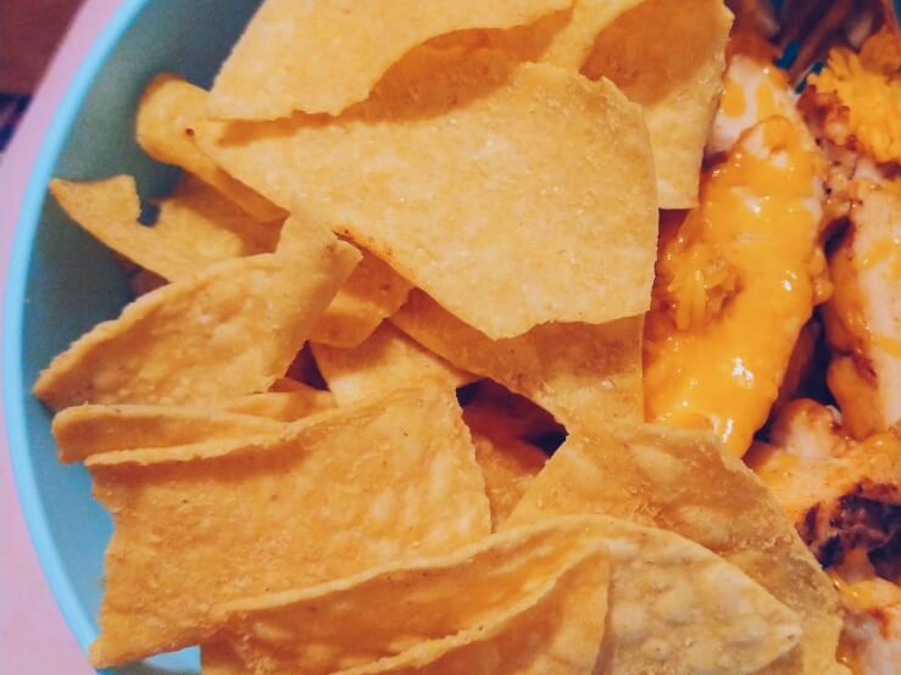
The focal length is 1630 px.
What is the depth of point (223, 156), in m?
0.279
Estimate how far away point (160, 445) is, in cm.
26.9
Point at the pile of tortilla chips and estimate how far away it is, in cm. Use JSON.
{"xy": [349, 368], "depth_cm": 28.9}
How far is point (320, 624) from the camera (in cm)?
26.0
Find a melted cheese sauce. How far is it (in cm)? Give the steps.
Position in the image: (735, 285)
Opposite edges: (693, 428), (784, 116)
Apparent size = sqrt((784 - 693)**2 + (428 - 116)**2) = 325 px
Physical size ~ 5.8 cm
Depth = focal length * physical size / apparent size = 1630 * 5.8 / 325 = 29.1 cm
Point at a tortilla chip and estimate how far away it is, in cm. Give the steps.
Position in the image: (483, 182)
Opposite edges: (217, 126), (656, 230)
Apparent size = sqrt((656 - 217)**2 + (230 - 126)**2) = 451 px
Physical size ~ 7.8 cm
Depth = focal length * physical size / apparent size = 1630 * 7.8 / 451 = 28.2 cm
